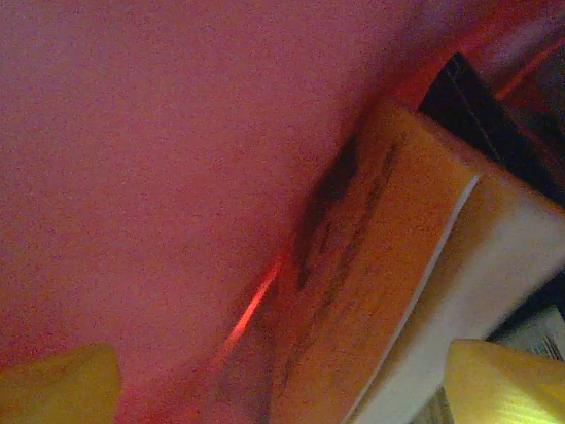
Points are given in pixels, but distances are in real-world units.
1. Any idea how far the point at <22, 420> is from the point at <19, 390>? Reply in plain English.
Around 0.011 m.
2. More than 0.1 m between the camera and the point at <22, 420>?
no
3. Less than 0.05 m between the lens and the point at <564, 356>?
no
